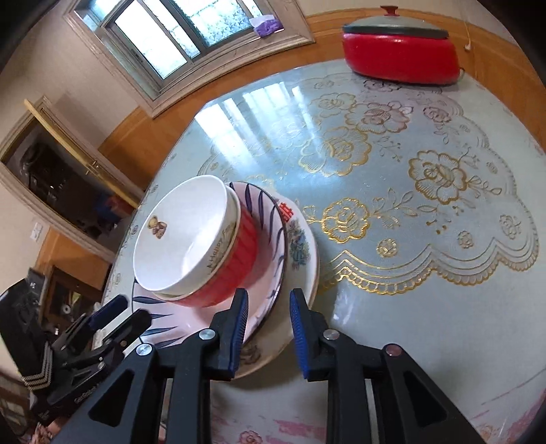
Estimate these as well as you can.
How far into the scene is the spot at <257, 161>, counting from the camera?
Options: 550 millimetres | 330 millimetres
330 millimetres

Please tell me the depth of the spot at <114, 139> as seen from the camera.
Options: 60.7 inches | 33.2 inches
60.7 inches

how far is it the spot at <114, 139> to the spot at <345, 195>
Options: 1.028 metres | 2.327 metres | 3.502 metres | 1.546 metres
2.327 metres

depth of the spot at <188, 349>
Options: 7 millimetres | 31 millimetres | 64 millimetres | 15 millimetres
64 millimetres

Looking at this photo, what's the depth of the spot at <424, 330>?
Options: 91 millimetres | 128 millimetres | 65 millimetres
128 millimetres

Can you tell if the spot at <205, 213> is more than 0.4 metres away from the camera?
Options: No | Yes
No

